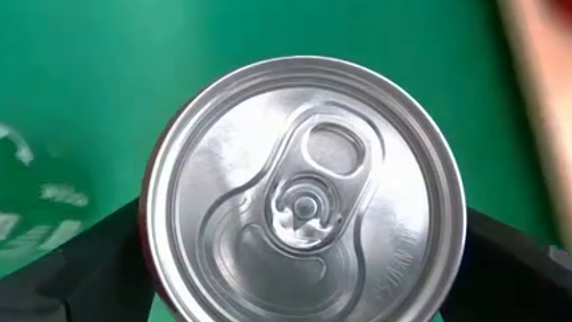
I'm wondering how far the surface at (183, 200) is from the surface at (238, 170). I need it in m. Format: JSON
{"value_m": 0.012}
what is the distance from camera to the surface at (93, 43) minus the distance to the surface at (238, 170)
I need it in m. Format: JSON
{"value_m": 0.195}
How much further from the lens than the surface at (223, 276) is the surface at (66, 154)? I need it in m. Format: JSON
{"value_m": 0.183}
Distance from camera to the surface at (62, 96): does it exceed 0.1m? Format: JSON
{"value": true}
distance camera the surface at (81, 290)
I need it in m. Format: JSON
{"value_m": 0.061}
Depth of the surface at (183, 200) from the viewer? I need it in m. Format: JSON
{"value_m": 0.078}
